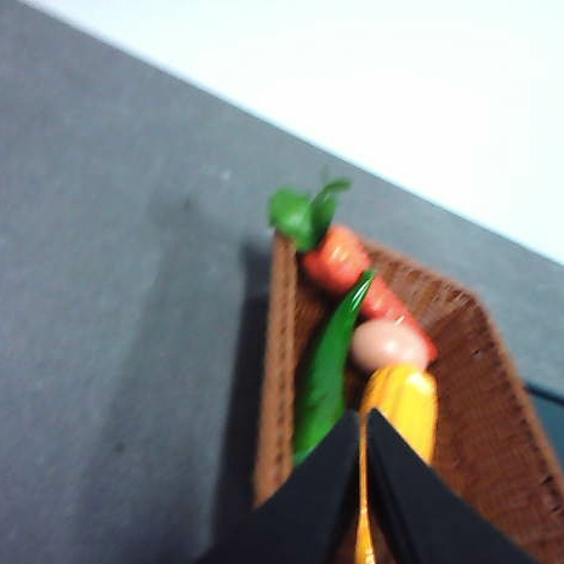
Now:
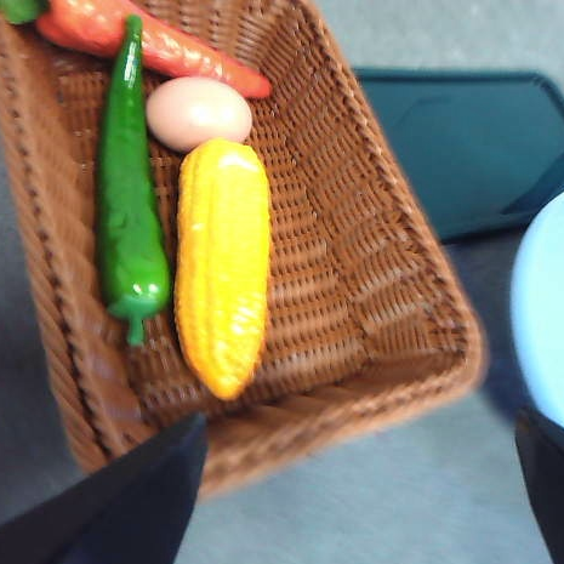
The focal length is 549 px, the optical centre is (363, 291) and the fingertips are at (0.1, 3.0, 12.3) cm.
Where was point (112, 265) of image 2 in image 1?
[307, 423]
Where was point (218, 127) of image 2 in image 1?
[404, 359]
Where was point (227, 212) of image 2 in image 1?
[406, 412]
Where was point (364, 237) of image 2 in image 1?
[504, 492]
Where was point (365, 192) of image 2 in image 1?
[511, 451]
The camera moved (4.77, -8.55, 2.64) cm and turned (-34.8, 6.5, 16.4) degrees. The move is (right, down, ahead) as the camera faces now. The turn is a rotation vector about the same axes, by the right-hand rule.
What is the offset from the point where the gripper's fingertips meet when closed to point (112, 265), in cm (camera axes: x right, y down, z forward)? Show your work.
Same point in image 1: (307, 423)
Lens distortion: small
Without the rotation = (307, 423) rotated by (34.8, -6.5, -16.4) degrees = (230, 102)
Disparity in y = 102 - 265 = -163 px
Pixels from centre = 102 - 291 = -189 px
Depth = (focal length * move down - pixels from centre * move ahead) / disparity = (549 * (-8.55) - (-189) * 2.64) / (-163) = (-4693.95 - (-498.96)) / (-163) = -4194.99 / (-163) = 25.7 cm
Right of the camera = (x - centre x) * depth / focal length = (112 - 363) * 25.7 / 549 = -11.7 cm
Down from the camera = (y - centre y) * depth / focal length = (265 - 291) * 25.7 / 549 = -1.2 cm
Offset = (right, down, depth) - fingertips = (-11.7, -1.2, 25.7) - (0.1, 3.0, 12.3) = (-11.8, -4.2, 13.4) cm
If I closed now, would that point be between the fingertips? no
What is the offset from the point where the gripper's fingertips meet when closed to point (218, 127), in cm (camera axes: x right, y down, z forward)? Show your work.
Same point in image 1: (404, 359)
Lens distortion: small
Without the rotation = (404, 359) rotated by (34.8, -6.5, -16.4) degrees = (308, 0)
Disparity in y = 0 - 127 = -127 px
Pixels from centre = 0 - 291 = -291 px
Depth = (focal length * move down - pixels from centre * move ahead) / disparity = (549 * (-8.55) - (-291) * 2.64) / (-127) = (-4693.95 - (-768.24)) / (-127) = -3925.71 / (-127) = 30.9 cm
Right of the camera = (x - centre x) * depth / focal length = (218 - 363) * 30.9 / 549 = -8.2 cm
Down from the camera = (y - centre y) * depth / focal length = (127 - 291) * 30.9 / 549 = -9.2 cm
Offset = (right, down, depth) - fingertips = (-8.2, -9.2, 30.9) - (0.1, 3.0, 12.3) = (-8.3, -12.2, 18.6) cm
If I closed now, would that point be between the fingertips? no
